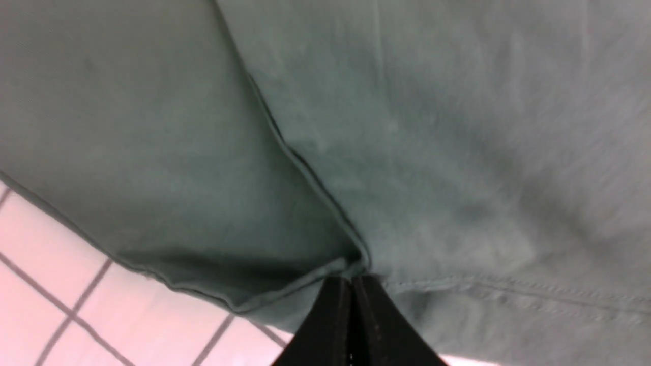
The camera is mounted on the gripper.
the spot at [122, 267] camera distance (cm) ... 16.8
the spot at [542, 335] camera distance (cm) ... 14.9
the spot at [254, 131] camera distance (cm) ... 16.3
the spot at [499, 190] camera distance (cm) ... 15.1
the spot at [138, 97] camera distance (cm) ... 16.8
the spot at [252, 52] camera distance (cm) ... 16.1
